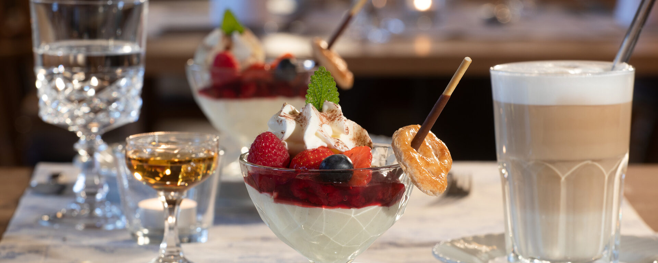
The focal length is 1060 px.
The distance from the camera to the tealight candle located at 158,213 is 28.1in.
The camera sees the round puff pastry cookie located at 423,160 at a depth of 23.1in.
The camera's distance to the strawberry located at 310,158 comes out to 23.6in.
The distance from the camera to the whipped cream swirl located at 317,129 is 24.6in.
